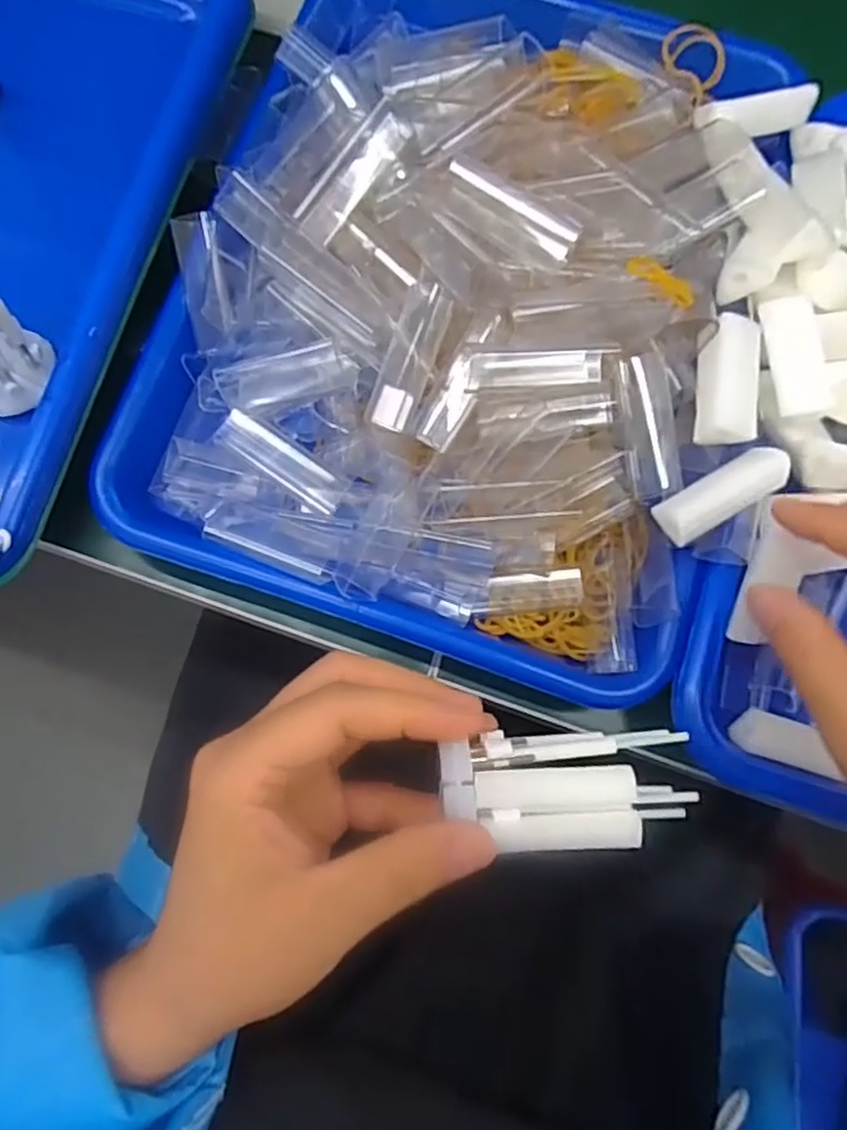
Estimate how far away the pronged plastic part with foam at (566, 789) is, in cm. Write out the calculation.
Edges: (439, 790), (697, 792)
True size ~ 7.6 cm
Size in the image = sqrt((697 - 439)**2 + (792 - 790)**2) = 258 px
Focal length ~ 700 px
Distance = focal length * true size / size in the image = 700 * 7.6 / 258 = 20.6 cm
